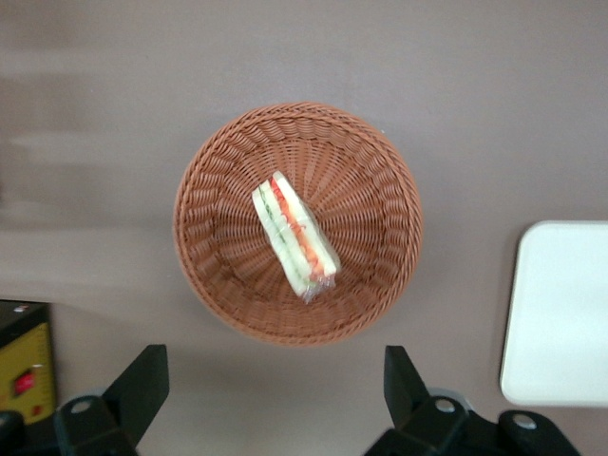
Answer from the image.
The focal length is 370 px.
From this photo, how wide is the round reddish-brown wicker basket, in cm? A rough figure will do. Reply in plain English. In reality, the round reddish-brown wicker basket is 29cm wide.
